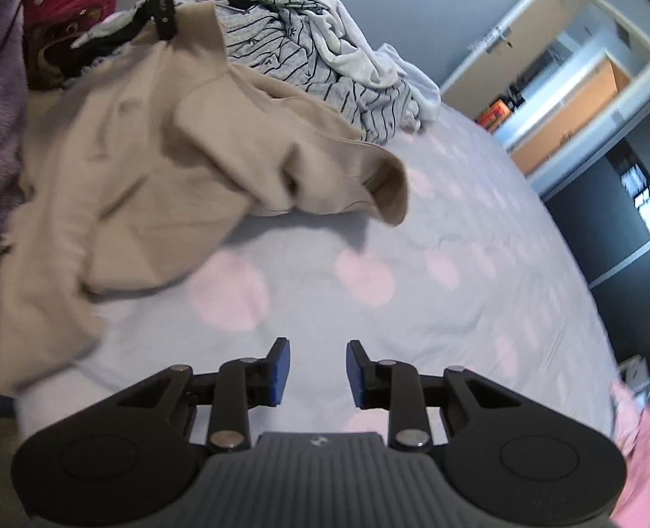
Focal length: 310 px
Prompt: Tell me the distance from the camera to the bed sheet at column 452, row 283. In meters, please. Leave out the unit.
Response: 0.418

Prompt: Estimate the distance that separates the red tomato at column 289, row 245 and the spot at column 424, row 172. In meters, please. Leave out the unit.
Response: No red tomato visible

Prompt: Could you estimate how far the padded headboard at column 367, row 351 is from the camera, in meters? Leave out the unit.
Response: Padded headboard not visible

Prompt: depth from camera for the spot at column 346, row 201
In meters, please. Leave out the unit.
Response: 0.305

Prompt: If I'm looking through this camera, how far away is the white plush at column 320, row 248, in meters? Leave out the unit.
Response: Can't see any white plush

